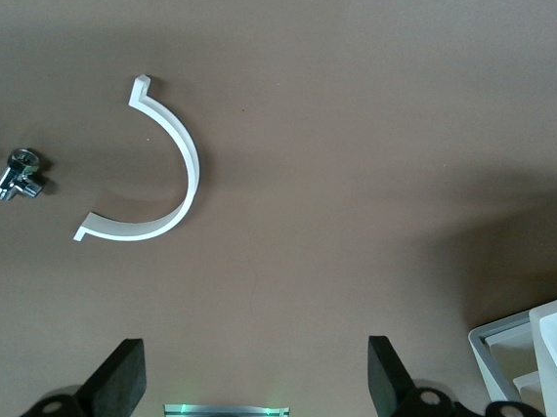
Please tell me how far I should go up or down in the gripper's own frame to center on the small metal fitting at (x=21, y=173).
It's 7.3 cm up in the gripper's frame.
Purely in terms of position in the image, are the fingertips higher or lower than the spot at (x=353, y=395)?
In the image, the fingertips appear higher than the spot at (x=353, y=395).
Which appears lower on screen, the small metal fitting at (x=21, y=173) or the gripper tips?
The gripper tips are lower in the camera image.
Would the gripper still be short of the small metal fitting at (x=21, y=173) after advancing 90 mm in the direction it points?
yep
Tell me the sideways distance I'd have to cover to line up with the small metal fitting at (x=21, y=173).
About 25.3 cm left.
